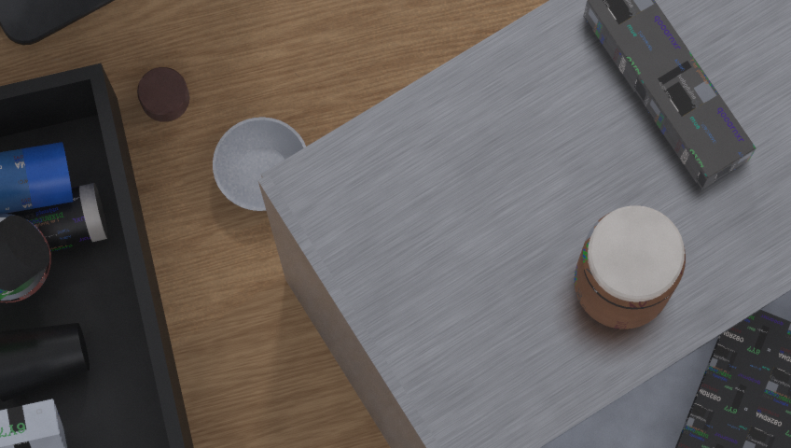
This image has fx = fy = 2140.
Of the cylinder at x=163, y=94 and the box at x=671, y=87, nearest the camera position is the box.
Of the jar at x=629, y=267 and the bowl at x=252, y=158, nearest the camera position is the jar.
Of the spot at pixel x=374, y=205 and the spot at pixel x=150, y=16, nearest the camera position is the spot at pixel x=374, y=205.
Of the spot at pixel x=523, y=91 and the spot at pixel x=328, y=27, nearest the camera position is the spot at pixel x=523, y=91.
